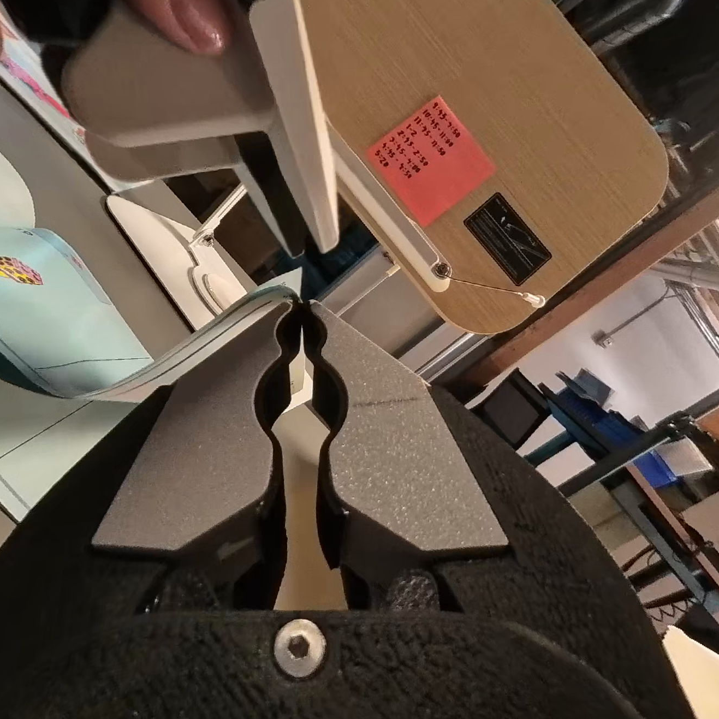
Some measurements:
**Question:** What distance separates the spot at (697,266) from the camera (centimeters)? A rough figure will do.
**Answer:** The camera is 347 centimeters from the spot at (697,266).

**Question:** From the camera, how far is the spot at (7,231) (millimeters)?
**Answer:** I'd say 187 millimeters.

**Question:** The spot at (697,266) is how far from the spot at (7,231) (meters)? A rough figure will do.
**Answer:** About 4.19 meters apart.

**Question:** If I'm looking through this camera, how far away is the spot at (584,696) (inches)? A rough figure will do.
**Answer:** Roughly 2 inches.

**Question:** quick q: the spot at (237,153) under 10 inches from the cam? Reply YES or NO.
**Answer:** YES

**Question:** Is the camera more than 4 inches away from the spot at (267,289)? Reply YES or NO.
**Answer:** YES

